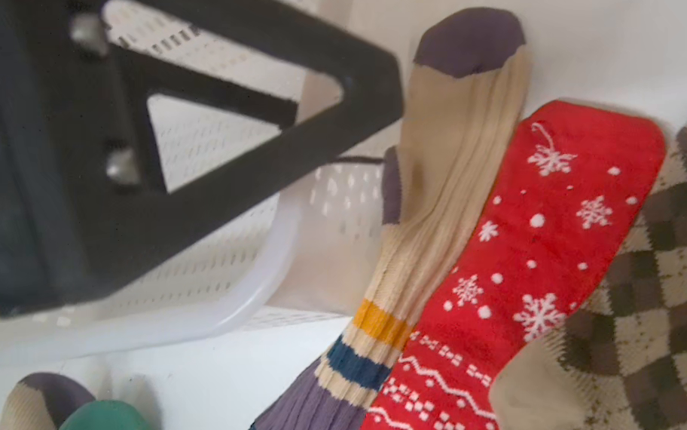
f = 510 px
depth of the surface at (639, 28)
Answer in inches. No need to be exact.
10
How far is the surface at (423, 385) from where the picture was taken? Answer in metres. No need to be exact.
0.23
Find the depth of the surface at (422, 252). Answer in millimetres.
256
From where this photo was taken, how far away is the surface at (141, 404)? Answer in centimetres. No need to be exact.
37
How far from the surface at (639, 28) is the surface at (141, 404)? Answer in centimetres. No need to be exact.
37
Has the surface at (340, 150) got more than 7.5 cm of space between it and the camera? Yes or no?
yes
